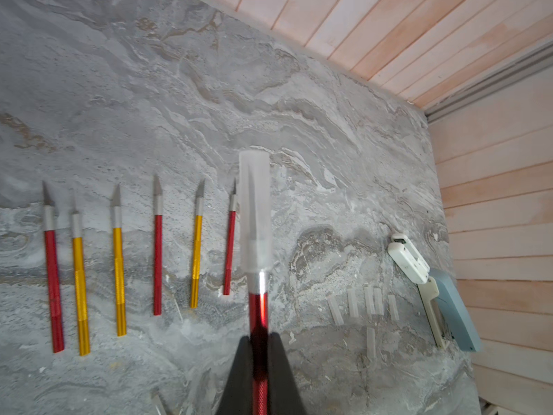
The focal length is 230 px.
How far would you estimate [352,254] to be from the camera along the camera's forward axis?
0.402 meters

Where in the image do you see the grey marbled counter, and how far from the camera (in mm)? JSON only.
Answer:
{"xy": [149, 90], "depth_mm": 261}

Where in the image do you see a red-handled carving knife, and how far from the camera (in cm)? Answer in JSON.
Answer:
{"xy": [259, 309], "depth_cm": 8.1}

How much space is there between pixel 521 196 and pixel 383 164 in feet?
1.136

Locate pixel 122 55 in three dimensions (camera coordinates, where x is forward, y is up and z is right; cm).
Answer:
(25.1, 15.9, -17.3)

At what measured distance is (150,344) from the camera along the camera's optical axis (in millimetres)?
215

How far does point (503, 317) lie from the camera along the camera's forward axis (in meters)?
0.587

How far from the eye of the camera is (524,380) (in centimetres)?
55.7

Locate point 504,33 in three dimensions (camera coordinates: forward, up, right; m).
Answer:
(0.495, 0.319, 0.442)

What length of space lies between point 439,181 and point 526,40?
0.313 m

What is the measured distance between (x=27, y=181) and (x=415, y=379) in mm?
612

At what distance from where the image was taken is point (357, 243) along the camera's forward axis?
41.3 centimetres

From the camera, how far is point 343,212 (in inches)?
16.10

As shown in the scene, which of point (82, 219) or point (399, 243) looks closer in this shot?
point (82, 219)

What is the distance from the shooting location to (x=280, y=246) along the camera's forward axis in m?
0.322

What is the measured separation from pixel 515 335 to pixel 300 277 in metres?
0.597

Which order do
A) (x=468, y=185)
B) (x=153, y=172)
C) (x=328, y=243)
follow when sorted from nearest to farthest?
(x=153, y=172) → (x=328, y=243) → (x=468, y=185)

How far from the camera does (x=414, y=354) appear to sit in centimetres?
44.4

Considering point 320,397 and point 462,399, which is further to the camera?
point 462,399
